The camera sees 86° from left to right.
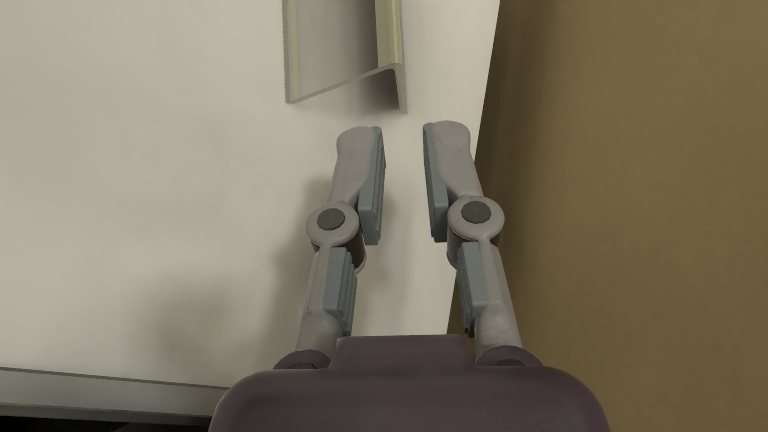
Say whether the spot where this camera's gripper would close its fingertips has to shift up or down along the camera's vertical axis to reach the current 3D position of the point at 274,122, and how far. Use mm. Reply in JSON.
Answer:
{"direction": "up", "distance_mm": 24}

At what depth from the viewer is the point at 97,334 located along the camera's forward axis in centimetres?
13.4

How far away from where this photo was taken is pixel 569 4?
0.22m

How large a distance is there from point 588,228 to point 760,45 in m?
0.08

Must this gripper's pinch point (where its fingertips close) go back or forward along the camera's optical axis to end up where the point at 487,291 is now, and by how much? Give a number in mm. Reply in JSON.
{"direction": "back", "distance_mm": 38}

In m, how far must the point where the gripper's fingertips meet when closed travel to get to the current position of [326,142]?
0.06

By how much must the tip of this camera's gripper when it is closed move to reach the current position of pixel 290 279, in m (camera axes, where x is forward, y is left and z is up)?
(0.042, 0.042, -0.039)

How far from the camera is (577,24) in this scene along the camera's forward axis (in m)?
0.21

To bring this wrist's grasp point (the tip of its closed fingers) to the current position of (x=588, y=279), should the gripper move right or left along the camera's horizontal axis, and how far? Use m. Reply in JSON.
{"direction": "right", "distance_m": 0.076}

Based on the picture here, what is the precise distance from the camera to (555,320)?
6.85 inches

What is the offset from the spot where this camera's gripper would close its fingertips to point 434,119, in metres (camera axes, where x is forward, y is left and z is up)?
(0.077, -0.018, 0.032)

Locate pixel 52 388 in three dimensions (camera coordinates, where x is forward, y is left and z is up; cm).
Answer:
(12.7, 10.2, -5.3)

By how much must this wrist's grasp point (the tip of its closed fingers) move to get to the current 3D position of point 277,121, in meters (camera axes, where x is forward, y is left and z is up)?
(0.046, 0.049, 0.024)

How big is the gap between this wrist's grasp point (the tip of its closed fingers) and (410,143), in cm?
7.4

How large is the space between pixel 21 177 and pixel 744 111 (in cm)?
22.9

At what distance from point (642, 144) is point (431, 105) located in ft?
0.29

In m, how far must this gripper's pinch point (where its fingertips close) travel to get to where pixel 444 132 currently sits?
0.01

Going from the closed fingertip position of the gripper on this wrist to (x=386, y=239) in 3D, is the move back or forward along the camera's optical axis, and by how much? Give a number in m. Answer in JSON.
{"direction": "forward", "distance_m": 0.061}

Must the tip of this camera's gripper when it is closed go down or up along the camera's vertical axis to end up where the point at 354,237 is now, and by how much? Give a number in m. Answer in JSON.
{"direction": "down", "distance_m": 0.019}

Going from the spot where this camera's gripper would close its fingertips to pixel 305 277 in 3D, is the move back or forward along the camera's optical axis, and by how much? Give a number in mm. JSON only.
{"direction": "forward", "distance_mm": 45}
